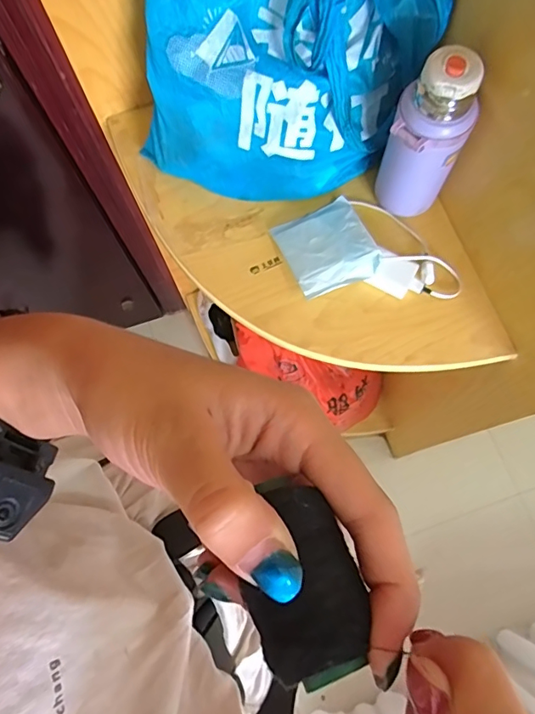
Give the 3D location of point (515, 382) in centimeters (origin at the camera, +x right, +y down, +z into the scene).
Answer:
(31.3, 3.2, 62.1)

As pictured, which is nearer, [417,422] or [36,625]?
[36,625]

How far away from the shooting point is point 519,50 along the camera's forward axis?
470 millimetres

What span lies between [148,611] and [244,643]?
0.142 m

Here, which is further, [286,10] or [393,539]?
[286,10]

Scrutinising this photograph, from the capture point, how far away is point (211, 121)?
0.572m

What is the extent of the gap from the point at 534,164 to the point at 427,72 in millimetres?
148

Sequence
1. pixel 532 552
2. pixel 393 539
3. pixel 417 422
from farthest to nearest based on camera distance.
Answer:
1. pixel 532 552
2. pixel 417 422
3. pixel 393 539

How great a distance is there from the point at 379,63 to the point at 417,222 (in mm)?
194

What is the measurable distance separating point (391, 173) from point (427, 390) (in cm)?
46.5

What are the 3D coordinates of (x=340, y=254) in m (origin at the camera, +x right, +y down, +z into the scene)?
(0.089, -0.124, 0.597)

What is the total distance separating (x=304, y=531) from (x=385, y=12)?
55.5 centimetres

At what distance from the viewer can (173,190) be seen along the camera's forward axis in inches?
26.03

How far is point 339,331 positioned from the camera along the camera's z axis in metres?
0.608

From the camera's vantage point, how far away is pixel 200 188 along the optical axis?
25.80 inches

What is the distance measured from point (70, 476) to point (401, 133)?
44.9 centimetres

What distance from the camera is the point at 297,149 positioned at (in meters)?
0.582

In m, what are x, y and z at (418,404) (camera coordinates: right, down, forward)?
(0.306, 0.096, 0.999)

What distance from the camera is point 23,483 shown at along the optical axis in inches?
8.31

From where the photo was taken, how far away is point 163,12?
0.509 metres

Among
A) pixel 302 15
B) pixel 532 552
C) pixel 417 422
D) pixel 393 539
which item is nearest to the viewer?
pixel 393 539

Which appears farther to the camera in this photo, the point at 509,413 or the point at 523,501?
the point at 523,501

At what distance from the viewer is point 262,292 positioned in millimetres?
630
